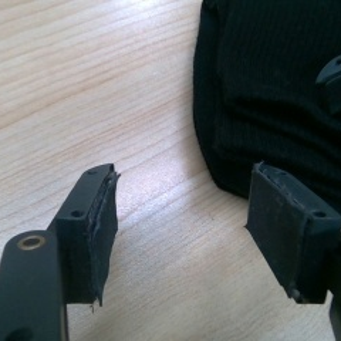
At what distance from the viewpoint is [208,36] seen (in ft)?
0.558

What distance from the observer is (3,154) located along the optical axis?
0.131 metres

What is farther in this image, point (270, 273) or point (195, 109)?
point (195, 109)

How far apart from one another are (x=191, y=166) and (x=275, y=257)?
67 mm

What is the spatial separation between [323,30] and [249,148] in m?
0.087

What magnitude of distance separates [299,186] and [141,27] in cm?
13.7

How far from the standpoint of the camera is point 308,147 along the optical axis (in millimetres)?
130

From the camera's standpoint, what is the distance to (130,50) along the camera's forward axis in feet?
0.550

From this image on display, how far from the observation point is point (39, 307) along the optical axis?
0.047 metres

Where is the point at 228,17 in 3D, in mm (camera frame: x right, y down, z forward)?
(30, -81, 164)

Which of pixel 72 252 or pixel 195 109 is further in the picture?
pixel 195 109

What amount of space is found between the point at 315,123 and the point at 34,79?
0.133m

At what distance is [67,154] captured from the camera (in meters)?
0.136

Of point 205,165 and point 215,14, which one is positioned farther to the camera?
point 215,14

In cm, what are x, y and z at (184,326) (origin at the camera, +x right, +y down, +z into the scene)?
(0.5, 5.7, 11.3)

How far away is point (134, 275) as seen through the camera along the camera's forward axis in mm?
118

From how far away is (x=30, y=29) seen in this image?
16.4cm
